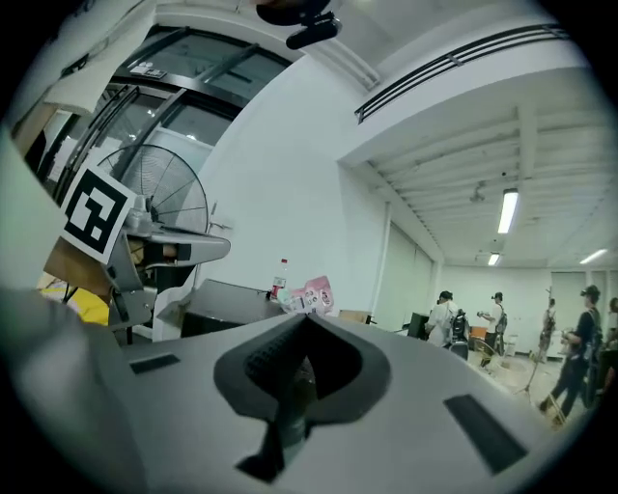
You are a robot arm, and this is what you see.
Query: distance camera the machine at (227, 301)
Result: Roughly 1.6 ft.
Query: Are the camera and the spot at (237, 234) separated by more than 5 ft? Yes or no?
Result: No.
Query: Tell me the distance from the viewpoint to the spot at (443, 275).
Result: Roughly 12.9 ft.
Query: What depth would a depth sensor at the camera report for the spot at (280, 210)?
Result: Roughly 4.0 ft.
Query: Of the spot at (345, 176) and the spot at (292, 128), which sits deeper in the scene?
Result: The spot at (345, 176).
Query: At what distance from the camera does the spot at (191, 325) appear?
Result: Roughly 1.0 ft.
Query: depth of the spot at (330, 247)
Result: Roughly 5.0 ft.
